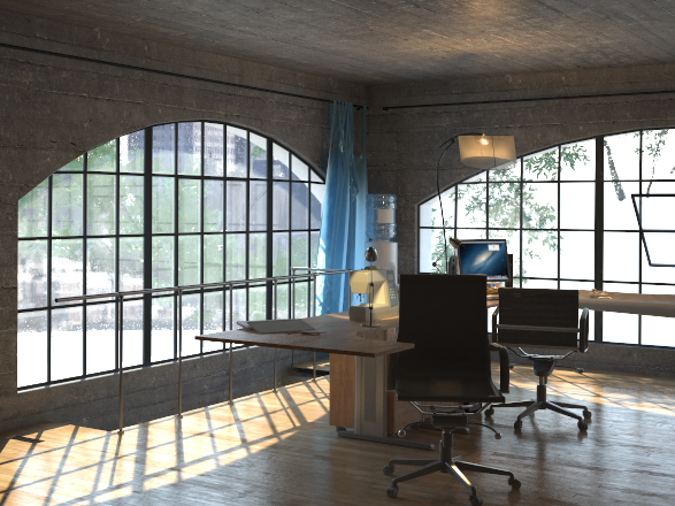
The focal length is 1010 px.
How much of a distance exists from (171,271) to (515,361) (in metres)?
27.9

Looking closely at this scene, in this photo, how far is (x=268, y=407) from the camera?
6.85 meters

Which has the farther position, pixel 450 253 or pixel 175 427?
pixel 450 253

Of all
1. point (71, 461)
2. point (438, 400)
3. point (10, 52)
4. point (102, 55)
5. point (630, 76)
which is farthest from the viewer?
point (630, 76)

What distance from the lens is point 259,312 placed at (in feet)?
127

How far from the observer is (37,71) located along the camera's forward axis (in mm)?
6114

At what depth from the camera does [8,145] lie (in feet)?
19.5

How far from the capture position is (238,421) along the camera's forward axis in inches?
252

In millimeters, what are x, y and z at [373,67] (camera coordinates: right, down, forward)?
(295, -1548, 8432)

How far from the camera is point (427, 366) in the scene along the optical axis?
523cm

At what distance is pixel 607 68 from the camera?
337 inches

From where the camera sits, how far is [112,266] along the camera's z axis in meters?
38.0

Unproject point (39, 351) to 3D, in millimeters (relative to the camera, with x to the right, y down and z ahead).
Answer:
(-6564, 2169, 22100)

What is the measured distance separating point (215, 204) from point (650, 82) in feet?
105

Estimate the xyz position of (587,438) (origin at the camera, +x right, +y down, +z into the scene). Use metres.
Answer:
(1.45, 1.08, 6.10)

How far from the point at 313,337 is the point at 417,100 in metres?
5.07

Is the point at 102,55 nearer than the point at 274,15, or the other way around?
the point at 274,15

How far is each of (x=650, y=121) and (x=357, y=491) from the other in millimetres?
4822

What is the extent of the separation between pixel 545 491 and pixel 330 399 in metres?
1.55

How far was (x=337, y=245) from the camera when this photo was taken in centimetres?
892

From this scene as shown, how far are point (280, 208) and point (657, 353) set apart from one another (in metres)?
32.1

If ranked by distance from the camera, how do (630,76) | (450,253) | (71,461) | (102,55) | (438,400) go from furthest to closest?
(450,253)
(630,76)
(102,55)
(71,461)
(438,400)
